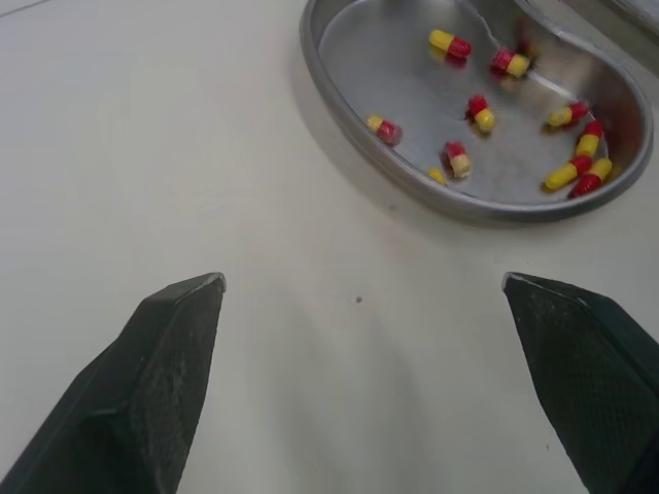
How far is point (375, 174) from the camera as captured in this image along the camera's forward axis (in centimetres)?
18.5

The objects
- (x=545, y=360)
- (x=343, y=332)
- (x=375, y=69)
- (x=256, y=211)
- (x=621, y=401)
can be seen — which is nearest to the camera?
(x=621, y=401)

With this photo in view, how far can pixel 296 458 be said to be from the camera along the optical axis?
0.137 m

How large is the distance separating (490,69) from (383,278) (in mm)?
128

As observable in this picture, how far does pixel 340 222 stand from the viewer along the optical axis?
17.5 cm

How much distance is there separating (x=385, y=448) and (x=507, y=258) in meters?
0.088

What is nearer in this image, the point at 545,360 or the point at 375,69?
the point at 545,360

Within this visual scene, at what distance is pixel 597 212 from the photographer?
175mm

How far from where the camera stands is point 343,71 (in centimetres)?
20.8

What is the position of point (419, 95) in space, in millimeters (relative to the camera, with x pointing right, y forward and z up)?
(44, 203, 77)

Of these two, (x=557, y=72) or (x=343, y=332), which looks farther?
(x=557, y=72)

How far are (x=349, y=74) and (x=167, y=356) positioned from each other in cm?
18.1

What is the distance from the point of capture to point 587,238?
0.169 meters

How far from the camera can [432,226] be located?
0.173 metres

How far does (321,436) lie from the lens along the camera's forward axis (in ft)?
0.459

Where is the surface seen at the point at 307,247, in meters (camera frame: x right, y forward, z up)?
(-0.011, 0.170, 0.000)

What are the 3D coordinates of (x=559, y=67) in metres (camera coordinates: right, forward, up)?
(0.109, 0.192, 0.087)

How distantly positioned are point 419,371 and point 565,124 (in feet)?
0.452

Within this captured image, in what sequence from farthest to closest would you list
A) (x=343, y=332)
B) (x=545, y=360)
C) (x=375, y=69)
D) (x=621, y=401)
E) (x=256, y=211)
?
(x=375, y=69), (x=256, y=211), (x=343, y=332), (x=545, y=360), (x=621, y=401)

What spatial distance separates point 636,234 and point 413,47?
0.457 feet

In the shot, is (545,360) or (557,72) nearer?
(545,360)

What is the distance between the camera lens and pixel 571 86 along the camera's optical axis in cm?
19.4
